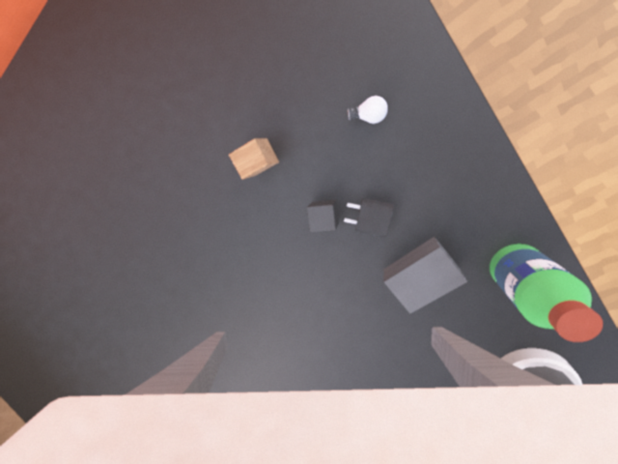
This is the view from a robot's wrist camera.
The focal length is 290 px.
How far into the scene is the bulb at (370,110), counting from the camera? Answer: 0.298 metres
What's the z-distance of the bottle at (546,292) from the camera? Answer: 0.250 metres
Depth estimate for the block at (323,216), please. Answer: 0.337 metres
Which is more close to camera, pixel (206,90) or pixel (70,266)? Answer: pixel (206,90)
